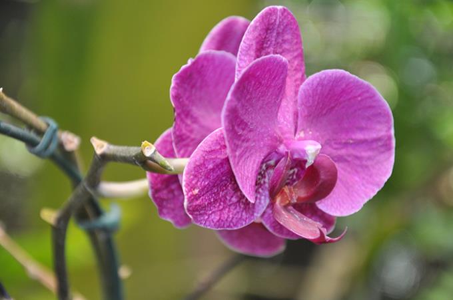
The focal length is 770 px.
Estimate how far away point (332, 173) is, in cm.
25.8
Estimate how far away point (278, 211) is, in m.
0.257
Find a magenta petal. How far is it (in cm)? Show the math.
Location: (254, 119)
Edge pixels: (243, 192), (266, 56)
Size in pixels = sqrt((266 - 243)**2 + (192 - 56)**2) = 138 px
Real size ~ 4.4 cm
Distance from the camera = focal length * real size / size in pixels = 770 * 4.4 / 138 = 24.6 cm
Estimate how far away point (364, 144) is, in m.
0.270
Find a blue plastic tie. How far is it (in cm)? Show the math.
Location: (104, 221)
Edge pixels: (82, 228), (120, 214)
Size in pixels = sqrt((120 - 82)**2 + (228 - 214)**2) = 40 px
Real size ~ 1.5 cm
Distance from the camera = focal length * real size / size in pixels = 770 * 1.5 / 40 = 28.9 cm
